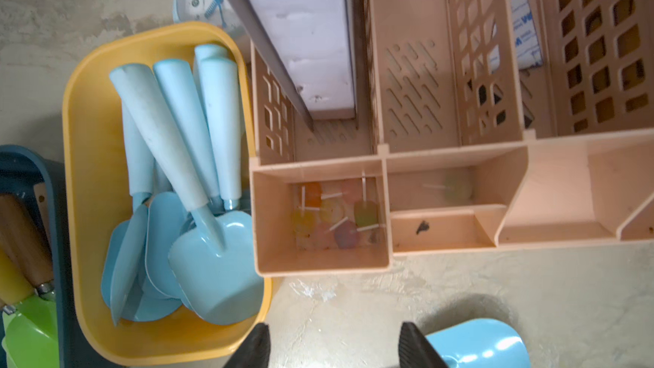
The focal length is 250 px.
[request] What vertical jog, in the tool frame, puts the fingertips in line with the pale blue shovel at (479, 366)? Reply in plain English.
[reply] The up/down offset of the pale blue shovel at (479, 366) from the tool axis, in the gripper's own frame, is 0.13 metres down.
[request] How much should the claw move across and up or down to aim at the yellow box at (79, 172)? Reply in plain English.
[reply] For a straight-on approach to the yellow box at (79, 172), shift the end effector 0.22 metres left and 0.01 metres up.
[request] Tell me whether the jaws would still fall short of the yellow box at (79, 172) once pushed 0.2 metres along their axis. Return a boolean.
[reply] False
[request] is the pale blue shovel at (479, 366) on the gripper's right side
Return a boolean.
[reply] True
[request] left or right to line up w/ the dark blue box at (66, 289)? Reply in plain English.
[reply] With respect to the fingers, the dark blue box at (66, 289) is located on the left.
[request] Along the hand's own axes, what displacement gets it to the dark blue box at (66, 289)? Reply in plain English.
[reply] In the gripper frame, the offset from the fingertips to the dark blue box at (66, 289) is 0.22 metres left, 0.07 metres down and 0.09 metres forward.
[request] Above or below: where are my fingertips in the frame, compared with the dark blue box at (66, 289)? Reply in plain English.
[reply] The fingertips appear below the dark blue box at (66, 289) in the frame.
